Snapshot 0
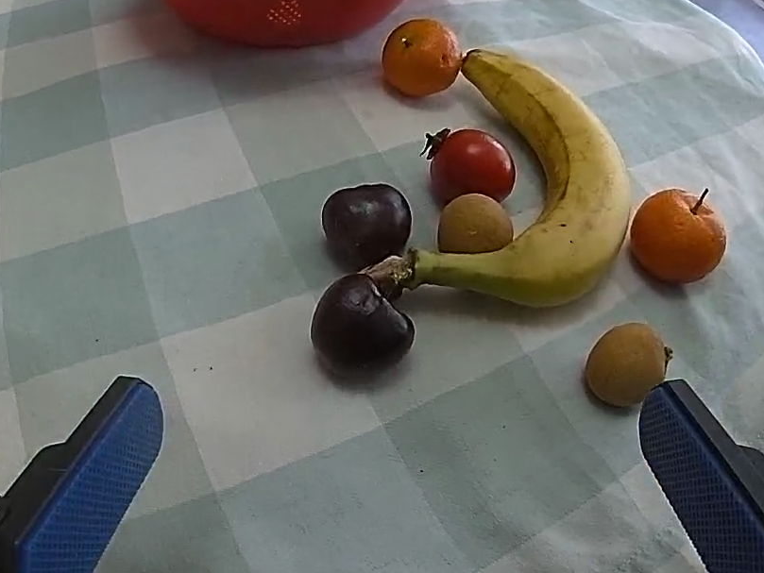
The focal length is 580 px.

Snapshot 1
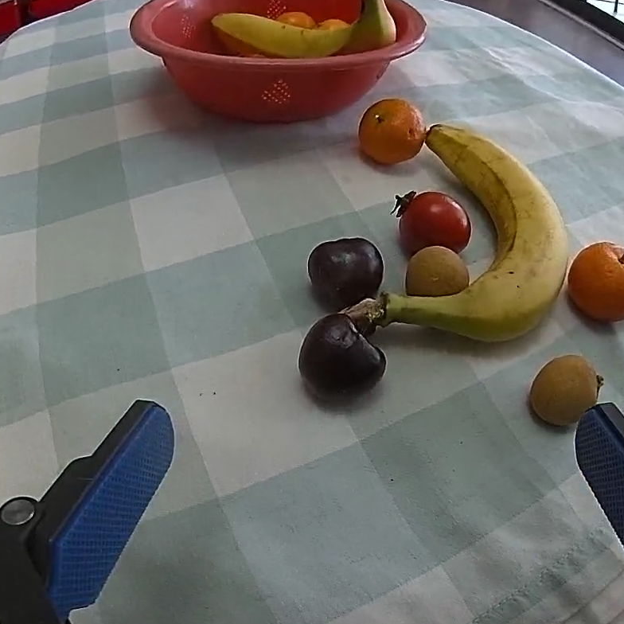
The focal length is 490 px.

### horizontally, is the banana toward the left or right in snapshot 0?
right

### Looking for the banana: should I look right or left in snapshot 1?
right

